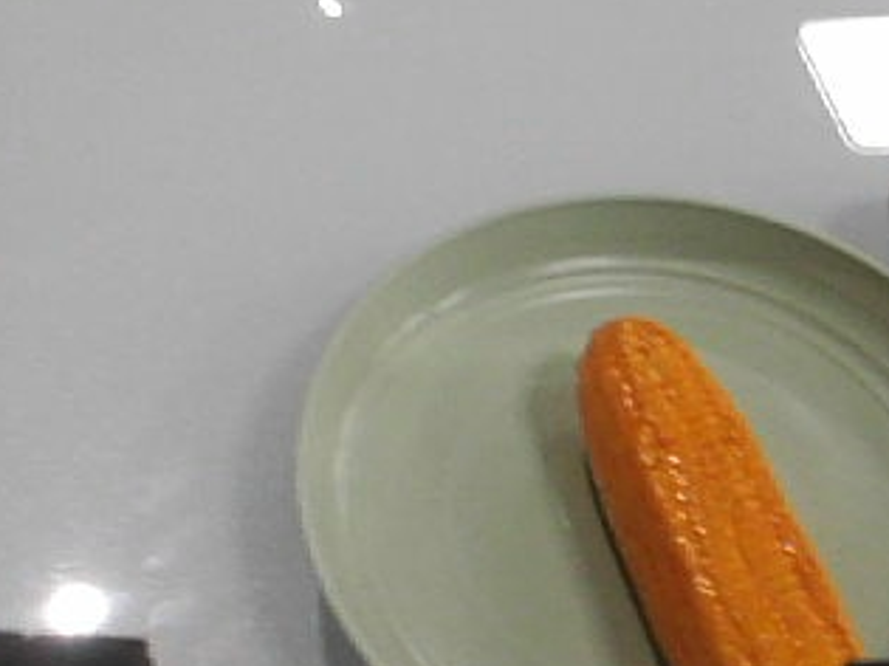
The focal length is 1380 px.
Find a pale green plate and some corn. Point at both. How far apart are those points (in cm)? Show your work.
Pale green plate: pixel (450, 509), depth ≈ 36.3 cm
Corn: pixel (743, 608), depth ≈ 31.1 cm
Difference in the image plane ≈ 7.0 cm
Depth difference = 36.3 - 31.1 = 5.2 cm
Distance = √(difference in the image plane² + depth difference²) = √(7.0² + 5.2²) = 8.7 cm
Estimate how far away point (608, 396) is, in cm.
34.7
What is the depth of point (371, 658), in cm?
31.0
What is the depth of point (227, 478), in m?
0.369
